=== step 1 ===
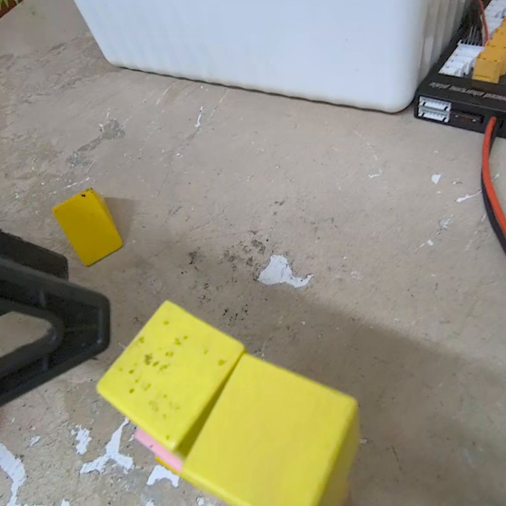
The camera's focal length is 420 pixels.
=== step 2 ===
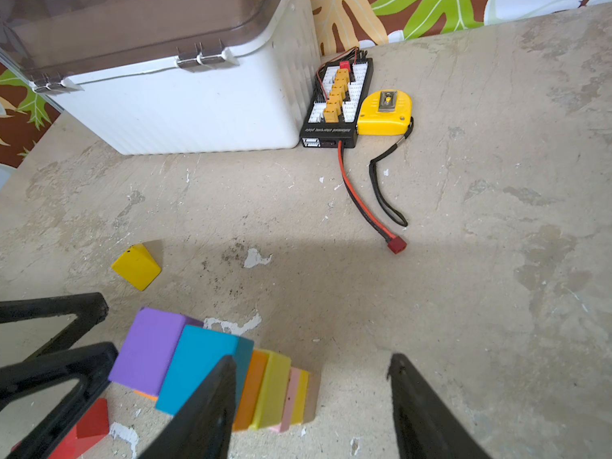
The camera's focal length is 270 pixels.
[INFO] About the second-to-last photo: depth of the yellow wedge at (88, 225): 0.282 metres.
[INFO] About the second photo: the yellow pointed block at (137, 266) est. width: 0.042 metres.
